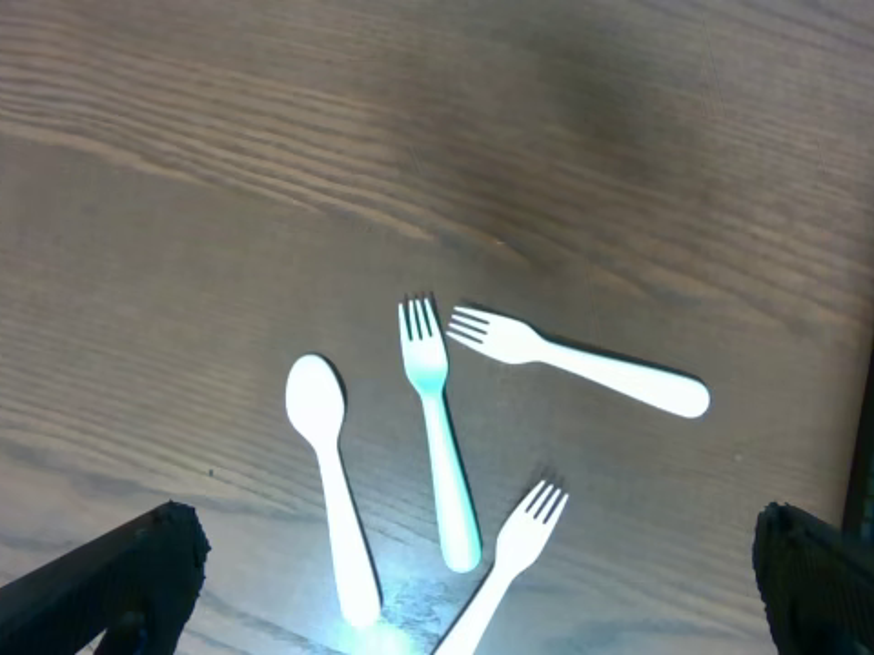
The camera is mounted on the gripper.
If I drag the white fork seen at [487, 330] straight toward the spoon seen at [315, 408], which way does it move in the image, left or right?
[1] left [2] right
1
Held up as a printed transparency and seen from its reverse side, which side of the spoon seen at [315, 408] would the white fork seen at [487, 330] be on, right or left?
[1] left [2] right
1
